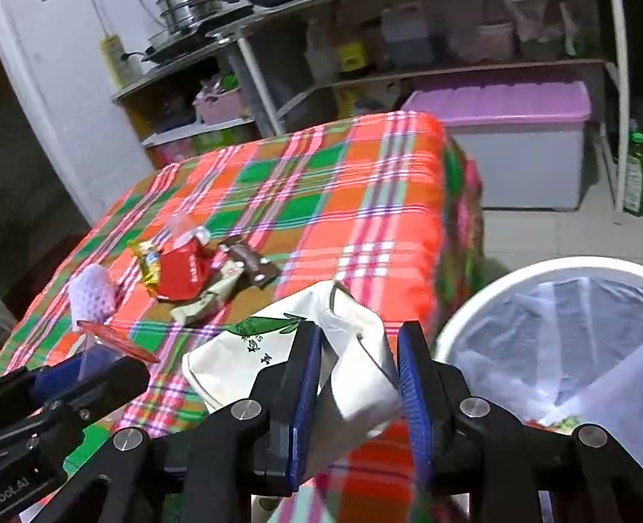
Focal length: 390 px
Could you tell me how far apart the purple-lidded box seen at (517, 152) and the crumpled white paper bag seen at (354, 337) really are?
Answer: 38.7 inches
Work out how far the point at (128, 217) is from the camera's viewpoint.
Answer: 24.2 inches
Can you see whether the crumpled white paper bag seen at (354, 337) or the purple-lidded box seen at (517, 152) is farther from the camera?
Answer: the purple-lidded box
